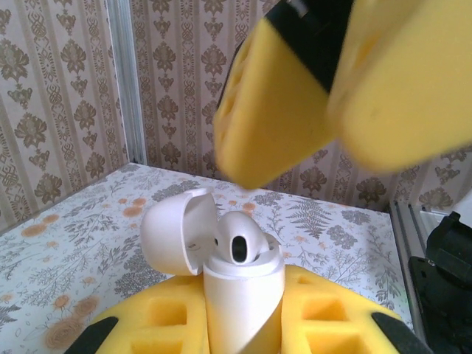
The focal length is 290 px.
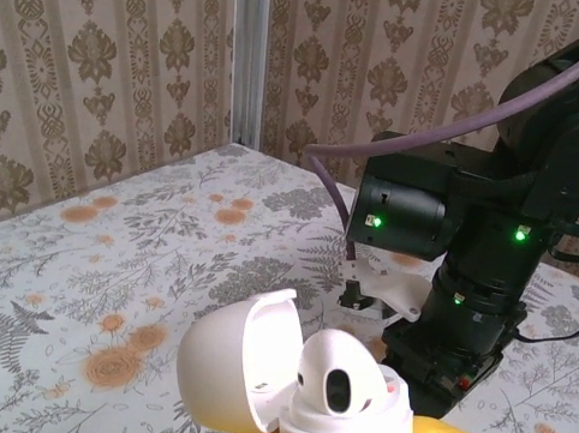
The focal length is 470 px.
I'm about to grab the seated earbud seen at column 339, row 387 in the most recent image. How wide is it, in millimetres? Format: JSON {"answer_mm": 12}
